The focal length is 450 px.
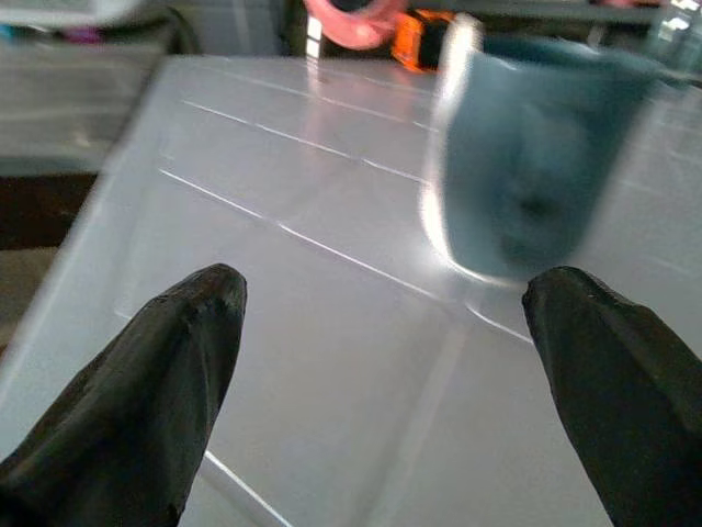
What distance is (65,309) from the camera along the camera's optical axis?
17.0 centimetres

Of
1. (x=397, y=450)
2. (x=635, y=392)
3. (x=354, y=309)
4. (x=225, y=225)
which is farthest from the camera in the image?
(x=225, y=225)

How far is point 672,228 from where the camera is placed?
0.26 m

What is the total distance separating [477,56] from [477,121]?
0.87 inches

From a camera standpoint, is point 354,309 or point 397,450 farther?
point 354,309

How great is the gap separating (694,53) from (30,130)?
2.554 feet

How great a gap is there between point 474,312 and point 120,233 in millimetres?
171

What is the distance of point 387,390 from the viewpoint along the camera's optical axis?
147 mm

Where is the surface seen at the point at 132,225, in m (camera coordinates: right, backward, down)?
(-0.110, -0.223, -0.017)

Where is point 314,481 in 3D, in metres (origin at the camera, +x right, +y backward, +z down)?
(-0.010, -0.120, 0.060)

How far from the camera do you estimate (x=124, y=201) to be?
0.800 feet

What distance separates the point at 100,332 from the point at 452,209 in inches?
5.68

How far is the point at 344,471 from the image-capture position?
0.12 meters

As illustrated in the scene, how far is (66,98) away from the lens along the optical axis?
1.291 ft

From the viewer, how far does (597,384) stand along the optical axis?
7.5 centimetres

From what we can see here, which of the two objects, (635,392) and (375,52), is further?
(375,52)

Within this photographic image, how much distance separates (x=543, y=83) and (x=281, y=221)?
0.462ft

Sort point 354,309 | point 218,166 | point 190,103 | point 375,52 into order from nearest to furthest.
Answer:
1. point 354,309
2. point 218,166
3. point 190,103
4. point 375,52

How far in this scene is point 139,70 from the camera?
18.86 inches

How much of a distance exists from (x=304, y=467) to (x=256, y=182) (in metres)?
0.19

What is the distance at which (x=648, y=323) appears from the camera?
71 mm

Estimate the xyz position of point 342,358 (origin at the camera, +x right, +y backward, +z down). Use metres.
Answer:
(-0.003, -0.158, 0.036)
